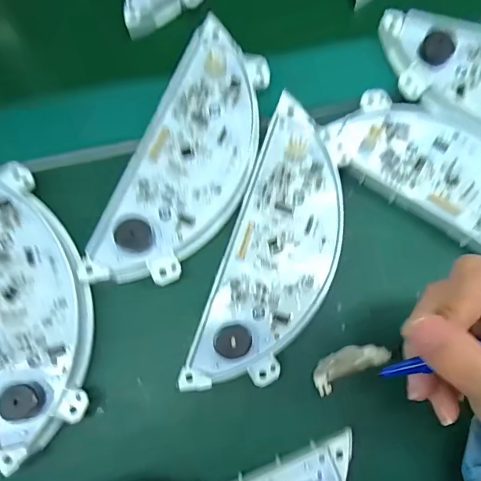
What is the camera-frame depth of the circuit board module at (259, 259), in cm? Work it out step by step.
Opposite edges: (290, 94), (182, 391)
Actual size across the line of sight ≈ 18.5 cm
Size in pixels = √((290 − 182)² + (391 − 94)²) = 316 px
Focal length ≈ 450 px
Distance from the camera = focal length × actual size / size in pixels = 450 × 18.5 / 316 = 26.3 cm
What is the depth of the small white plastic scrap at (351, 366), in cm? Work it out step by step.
Opposite edges: (315, 386), (386, 348)
Actual size across the line of sight ≈ 4.8 cm
Size in pixels = √((386 − 315)² + (386 − 348)²) = 81 px
Distance from the camera = focal length × actual size / size in pixels = 450 × 4.8 / 81 = 26.7 cm
